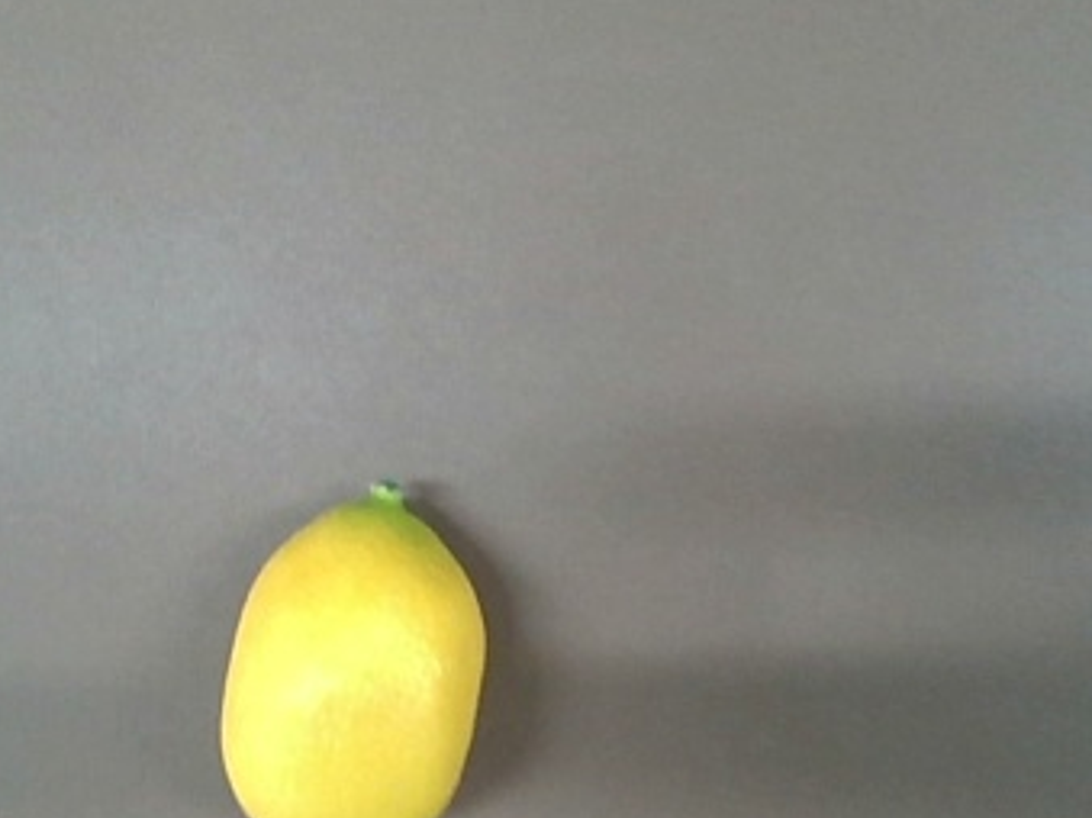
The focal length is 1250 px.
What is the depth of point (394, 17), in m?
0.334
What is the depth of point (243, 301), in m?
0.340
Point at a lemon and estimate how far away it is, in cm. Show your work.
Location: (352, 681)
Opposite edges: (230, 651), (483, 702)
Size in the image = sqrt((483 - 230)^2 + (702 - 651)^2) = 258 px
Real size: about 6.2 cm
Depth = focal length * real size / size in the image = 1250 * 6.2 / 258 = 30.0 cm
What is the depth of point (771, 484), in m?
0.331
